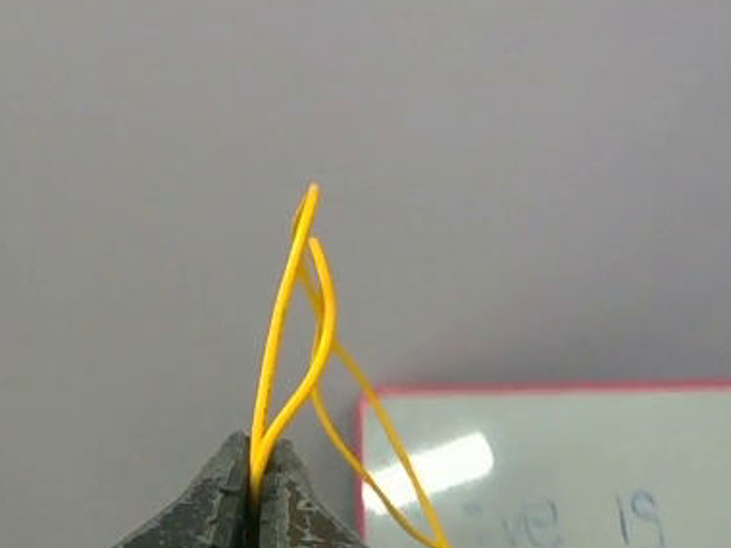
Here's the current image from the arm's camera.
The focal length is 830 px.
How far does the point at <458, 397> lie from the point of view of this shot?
It's 70.4 centimetres away.
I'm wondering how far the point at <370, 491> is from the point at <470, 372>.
It's about 14.2 centimetres.
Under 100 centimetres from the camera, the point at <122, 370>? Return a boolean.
True
